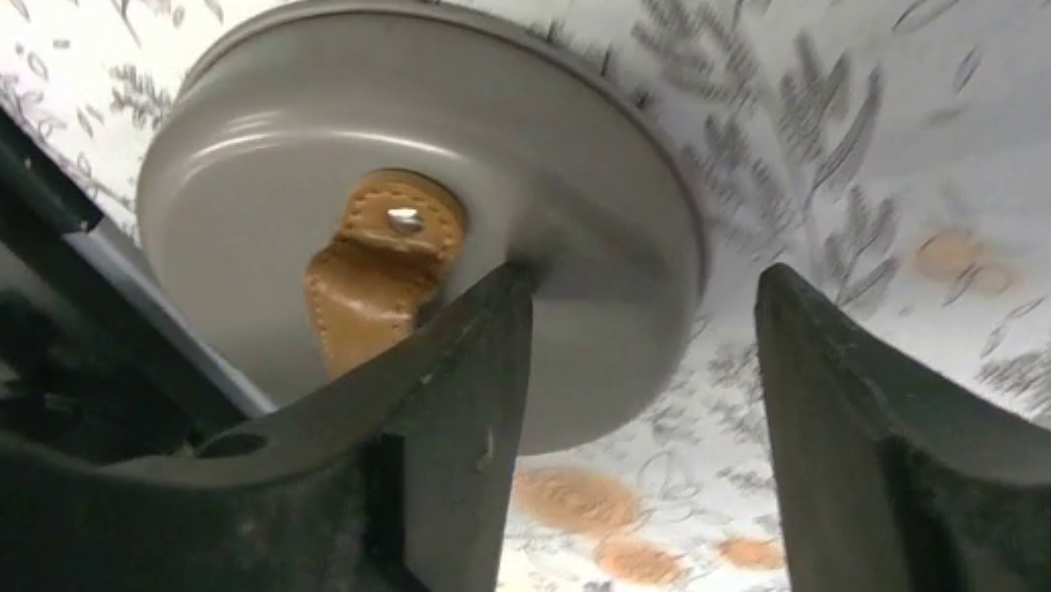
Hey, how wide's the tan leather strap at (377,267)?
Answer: Around 1.9 cm, I'd say.
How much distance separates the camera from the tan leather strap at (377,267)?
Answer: 14.7 cm.
